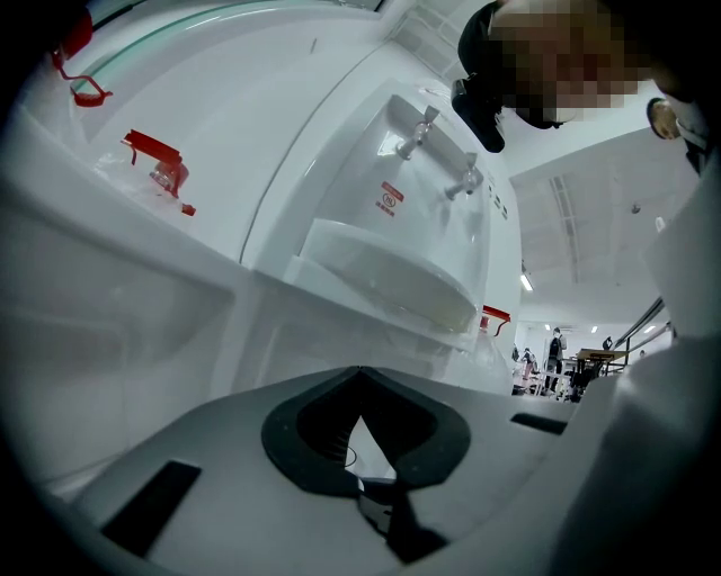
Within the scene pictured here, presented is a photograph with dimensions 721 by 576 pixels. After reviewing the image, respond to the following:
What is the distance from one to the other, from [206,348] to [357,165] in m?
0.237

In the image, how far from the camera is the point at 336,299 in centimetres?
13.2

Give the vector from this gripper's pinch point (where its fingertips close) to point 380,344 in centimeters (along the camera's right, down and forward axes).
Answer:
(1.8, 1.8, 9.1)

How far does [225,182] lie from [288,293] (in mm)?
373

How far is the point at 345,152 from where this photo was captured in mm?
144

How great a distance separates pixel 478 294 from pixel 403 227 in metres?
0.155

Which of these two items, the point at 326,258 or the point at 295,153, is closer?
the point at 326,258

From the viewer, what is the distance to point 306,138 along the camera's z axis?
38.6 centimetres

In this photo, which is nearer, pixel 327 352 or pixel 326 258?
pixel 326 258

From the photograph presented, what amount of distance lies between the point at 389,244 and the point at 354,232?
2.8 centimetres

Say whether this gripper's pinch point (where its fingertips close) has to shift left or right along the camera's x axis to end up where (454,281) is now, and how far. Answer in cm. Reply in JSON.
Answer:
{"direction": "right", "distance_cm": 8.0}

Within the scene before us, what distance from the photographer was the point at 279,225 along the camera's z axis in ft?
0.391

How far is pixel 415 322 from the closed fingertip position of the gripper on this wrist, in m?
0.075

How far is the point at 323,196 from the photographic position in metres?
0.135

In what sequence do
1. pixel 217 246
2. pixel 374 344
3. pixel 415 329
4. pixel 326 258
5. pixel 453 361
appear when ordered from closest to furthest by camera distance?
pixel 326 258, pixel 415 329, pixel 374 344, pixel 453 361, pixel 217 246

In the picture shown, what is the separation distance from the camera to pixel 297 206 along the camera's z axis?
125 millimetres

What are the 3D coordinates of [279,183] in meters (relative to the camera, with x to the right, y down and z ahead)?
(-0.190, -0.250, 0.355)

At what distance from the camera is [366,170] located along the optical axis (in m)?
0.188

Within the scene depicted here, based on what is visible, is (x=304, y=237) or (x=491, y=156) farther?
(x=491, y=156)

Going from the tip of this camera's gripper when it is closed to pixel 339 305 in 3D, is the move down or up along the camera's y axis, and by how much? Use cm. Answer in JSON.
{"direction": "up", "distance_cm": 3.8}

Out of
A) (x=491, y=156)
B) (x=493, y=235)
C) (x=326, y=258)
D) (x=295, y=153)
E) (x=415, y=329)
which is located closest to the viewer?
(x=326, y=258)

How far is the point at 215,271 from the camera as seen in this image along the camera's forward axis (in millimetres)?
82

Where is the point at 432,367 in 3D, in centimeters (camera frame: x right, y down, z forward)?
(11.3, 12.4, 23.6)

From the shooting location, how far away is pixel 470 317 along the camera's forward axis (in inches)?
7.14

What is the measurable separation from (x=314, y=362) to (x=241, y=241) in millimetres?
308

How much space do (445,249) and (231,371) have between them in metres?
0.304

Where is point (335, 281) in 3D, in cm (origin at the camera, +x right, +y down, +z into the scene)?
(-1.8, -0.4, 13.2)
